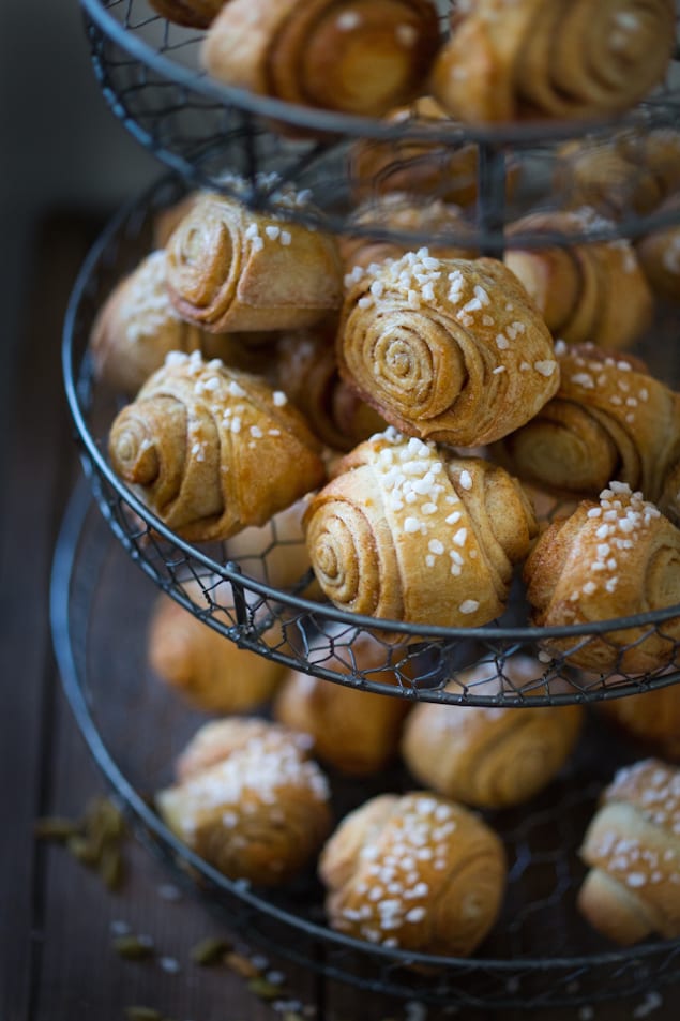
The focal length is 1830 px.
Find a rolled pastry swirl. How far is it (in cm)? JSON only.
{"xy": [419, 532], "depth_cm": 57.9}
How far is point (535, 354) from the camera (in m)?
0.596
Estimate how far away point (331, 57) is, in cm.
52.6
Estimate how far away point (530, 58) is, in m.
0.512
